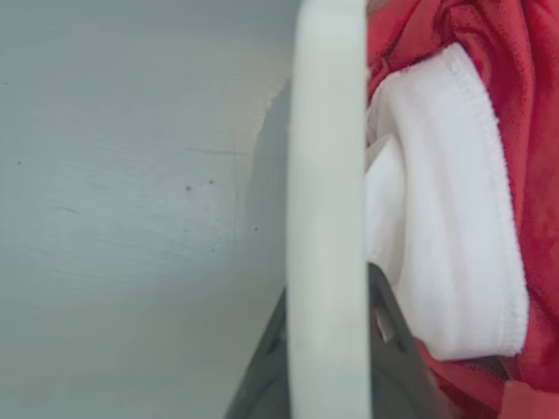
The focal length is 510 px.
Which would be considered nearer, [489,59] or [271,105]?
[489,59]

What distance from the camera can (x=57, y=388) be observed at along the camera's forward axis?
0.654ft

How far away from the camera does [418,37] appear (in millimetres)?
156

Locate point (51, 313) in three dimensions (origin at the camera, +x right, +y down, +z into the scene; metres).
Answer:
(-0.088, 0.041, 0.201)

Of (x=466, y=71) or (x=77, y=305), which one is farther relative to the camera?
(x=77, y=305)

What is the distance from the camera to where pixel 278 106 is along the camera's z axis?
8.54 inches

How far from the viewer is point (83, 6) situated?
0.682ft

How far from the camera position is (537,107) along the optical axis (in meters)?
0.132

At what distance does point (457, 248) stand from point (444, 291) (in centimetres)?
1.2

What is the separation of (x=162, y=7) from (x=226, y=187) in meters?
0.075

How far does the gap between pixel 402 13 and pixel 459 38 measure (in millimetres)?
26

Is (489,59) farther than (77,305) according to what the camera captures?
No

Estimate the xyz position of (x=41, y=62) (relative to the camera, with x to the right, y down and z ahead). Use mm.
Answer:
(-90, -55, 206)

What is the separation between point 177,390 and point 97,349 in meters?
0.035

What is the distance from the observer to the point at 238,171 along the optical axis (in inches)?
8.43

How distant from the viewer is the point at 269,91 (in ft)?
0.712

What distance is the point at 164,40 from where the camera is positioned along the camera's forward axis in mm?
213

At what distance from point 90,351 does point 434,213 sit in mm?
146

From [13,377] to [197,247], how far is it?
8.5 centimetres

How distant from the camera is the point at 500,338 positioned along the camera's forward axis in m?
0.132

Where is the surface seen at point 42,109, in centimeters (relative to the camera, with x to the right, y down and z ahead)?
(-9.0, -3.8, 20.6)
